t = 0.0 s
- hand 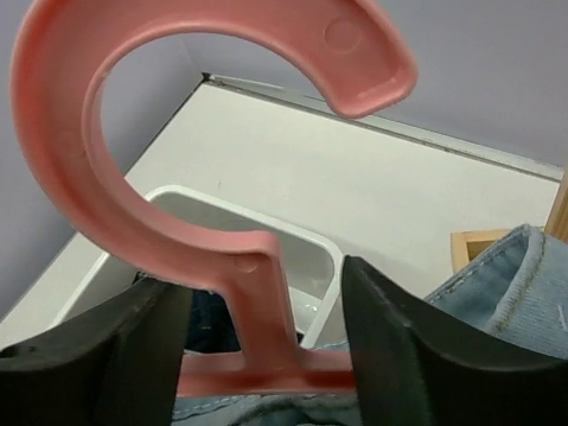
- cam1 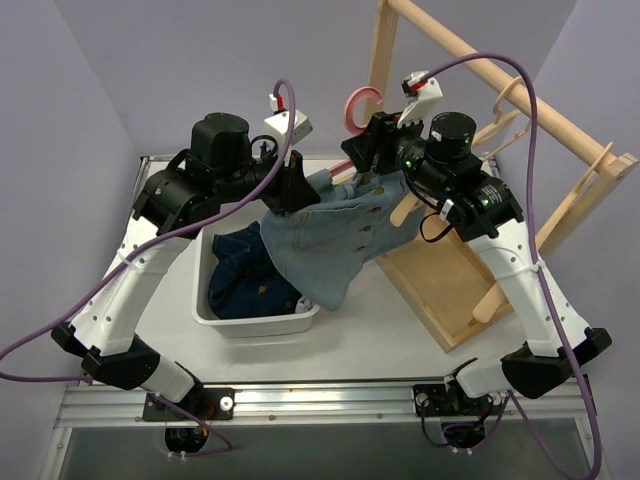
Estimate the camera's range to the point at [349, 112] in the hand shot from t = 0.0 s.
9.4 cm
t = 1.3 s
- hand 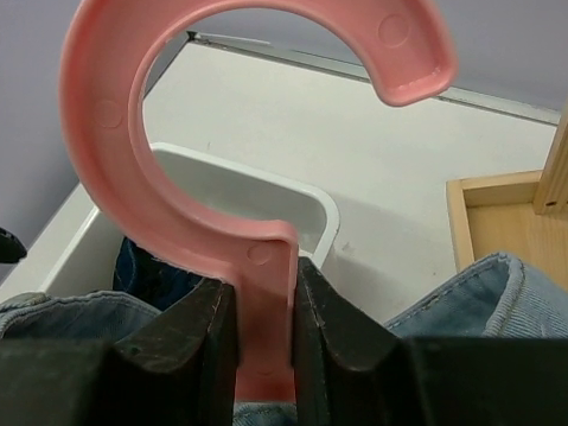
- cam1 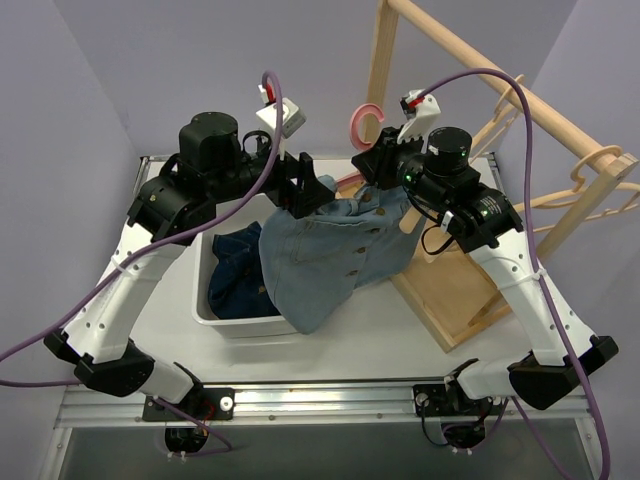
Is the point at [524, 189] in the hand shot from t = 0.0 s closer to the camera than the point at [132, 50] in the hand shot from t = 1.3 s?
no
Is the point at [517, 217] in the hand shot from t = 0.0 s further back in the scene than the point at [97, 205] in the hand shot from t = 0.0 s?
yes
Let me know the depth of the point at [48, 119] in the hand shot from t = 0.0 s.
8.7 cm
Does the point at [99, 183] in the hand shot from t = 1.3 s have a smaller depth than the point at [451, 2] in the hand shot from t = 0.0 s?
yes
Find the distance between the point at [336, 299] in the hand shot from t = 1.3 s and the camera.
10.2 cm
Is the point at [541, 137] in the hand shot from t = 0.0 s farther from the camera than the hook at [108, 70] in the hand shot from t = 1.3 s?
yes
